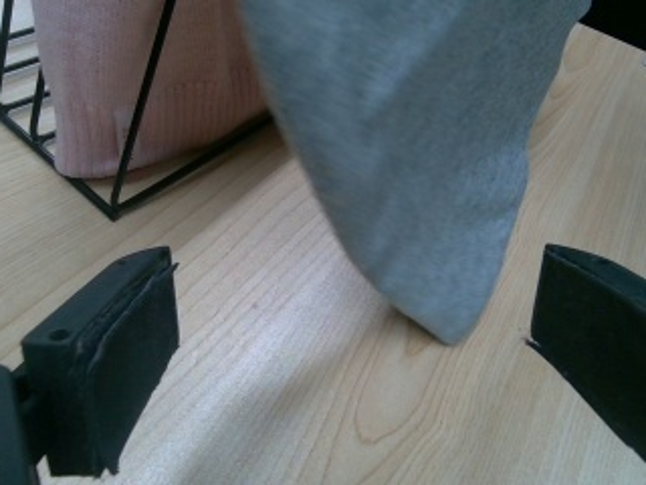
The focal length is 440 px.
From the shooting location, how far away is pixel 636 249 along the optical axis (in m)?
0.26

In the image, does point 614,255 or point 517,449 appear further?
point 614,255

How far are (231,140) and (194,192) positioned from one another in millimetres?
44

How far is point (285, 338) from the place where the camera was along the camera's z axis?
0.18m

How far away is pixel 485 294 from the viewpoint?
0.651 ft

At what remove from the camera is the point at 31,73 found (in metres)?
0.25

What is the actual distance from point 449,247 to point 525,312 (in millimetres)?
68

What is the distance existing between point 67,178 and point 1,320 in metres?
0.07

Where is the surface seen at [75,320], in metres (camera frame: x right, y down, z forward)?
(-0.038, 0.012, 0.065)

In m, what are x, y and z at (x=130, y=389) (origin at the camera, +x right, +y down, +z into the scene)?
(-0.033, 0.025, 0.074)

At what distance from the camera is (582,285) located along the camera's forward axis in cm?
8.3

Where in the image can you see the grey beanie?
(414, 152)

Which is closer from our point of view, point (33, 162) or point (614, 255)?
point (33, 162)

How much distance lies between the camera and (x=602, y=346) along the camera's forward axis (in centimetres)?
7.8

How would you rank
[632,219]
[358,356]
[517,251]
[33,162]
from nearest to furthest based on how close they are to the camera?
[358,356]
[33,162]
[517,251]
[632,219]

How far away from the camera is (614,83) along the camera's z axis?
38.7 centimetres

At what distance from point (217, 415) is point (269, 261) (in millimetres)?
72

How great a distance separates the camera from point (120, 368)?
0.231ft
